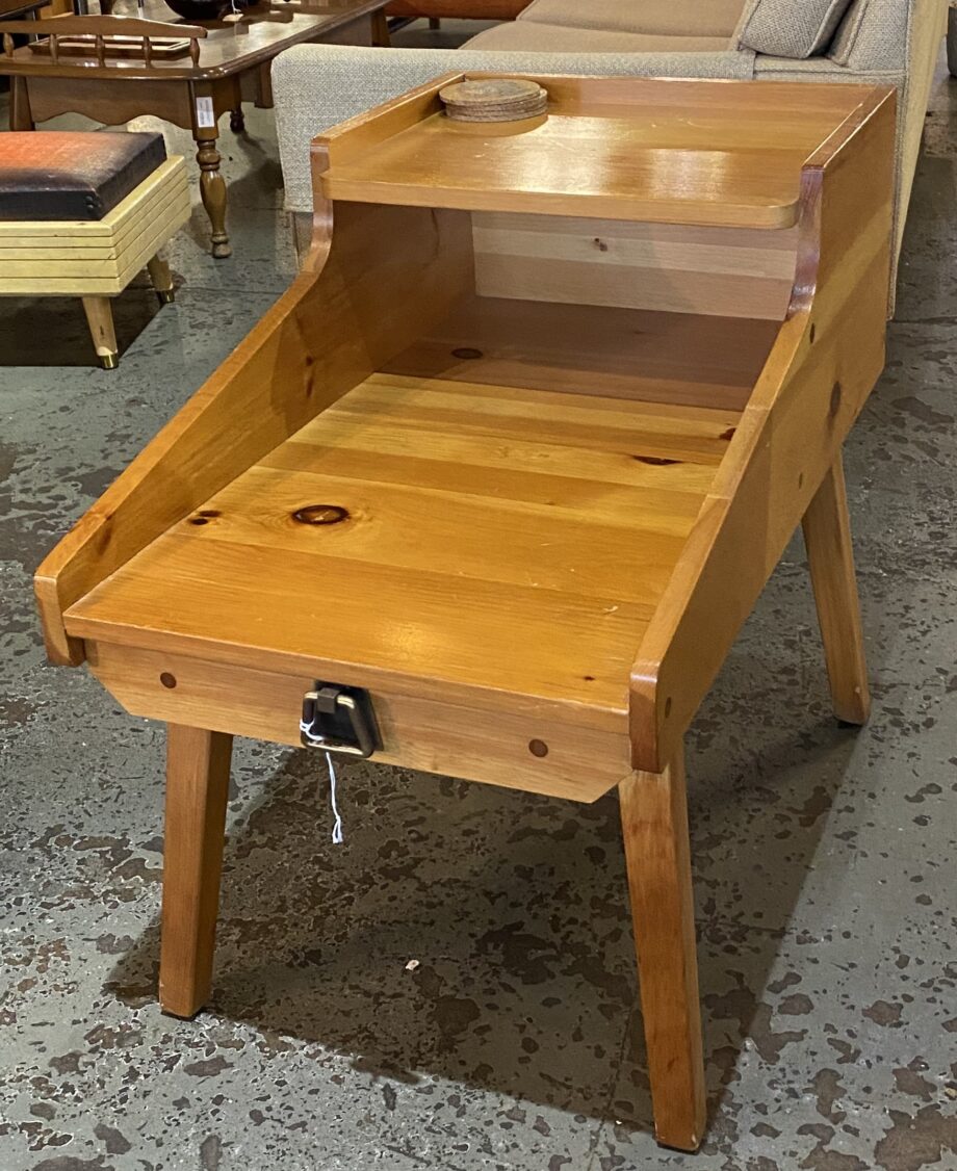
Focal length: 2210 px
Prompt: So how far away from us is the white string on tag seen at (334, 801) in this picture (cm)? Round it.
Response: 164 centimeters

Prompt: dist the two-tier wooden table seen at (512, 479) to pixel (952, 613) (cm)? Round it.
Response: 74 centimeters

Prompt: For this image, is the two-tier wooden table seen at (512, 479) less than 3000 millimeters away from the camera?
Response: Yes

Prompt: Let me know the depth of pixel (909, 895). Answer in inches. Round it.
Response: 73 inches

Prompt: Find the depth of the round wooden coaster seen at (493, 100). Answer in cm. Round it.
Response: 181 centimeters

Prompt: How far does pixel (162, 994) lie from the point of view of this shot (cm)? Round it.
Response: 176 centimeters

